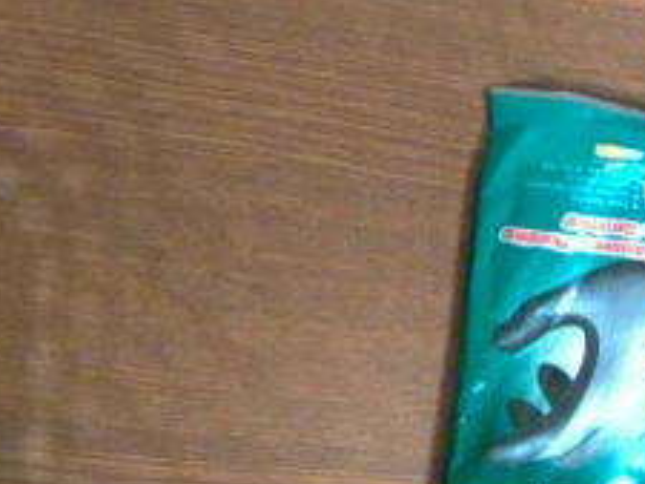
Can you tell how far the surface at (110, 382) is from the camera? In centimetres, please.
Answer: 42.7 centimetres.
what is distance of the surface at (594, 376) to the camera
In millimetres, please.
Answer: 433 millimetres.
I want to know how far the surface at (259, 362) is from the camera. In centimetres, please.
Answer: 43.6 centimetres.
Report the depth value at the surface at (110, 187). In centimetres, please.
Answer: 43.3 centimetres.
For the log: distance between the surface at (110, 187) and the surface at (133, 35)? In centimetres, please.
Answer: 7.5 centimetres.
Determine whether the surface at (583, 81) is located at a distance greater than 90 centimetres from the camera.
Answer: No.
